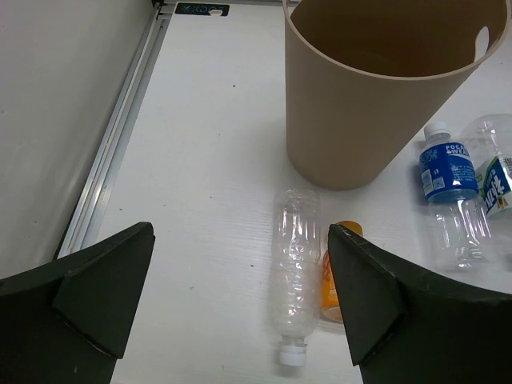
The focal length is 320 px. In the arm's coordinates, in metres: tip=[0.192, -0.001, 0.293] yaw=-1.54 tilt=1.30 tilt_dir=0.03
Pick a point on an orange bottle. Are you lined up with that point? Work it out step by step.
Orange bottle: at (331, 312)
Spot straight below the gripper: (250, 295)
Error right in the image ≈ 0.094 m
Error up in the image ≈ -0.023 m
Image right, in the arm's axes = (cos(yaw), sin(yaw)) = (cos(-1.54), sin(-1.54)) = (0.031, -1.000)
Image up, in the arm's axes = (-sin(yaw), cos(yaw)) = (1.000, 0.031)
Move = error right * image right + error up * image up = 0.094 * (0.031, -1.000) + (-0.023) * (1.000, 0.031) = (-0.020, -0.095) m
Target = tip + move = (0.192, -0.001) + (-0.020, -0.095) = (0.172, -0.096) m
Length of the move = sqrt((-0.020)^2 + (-0.095)^2) = 0.097 m
Lined up (within 0.02 m)? 0.097 >= 0.02, so no
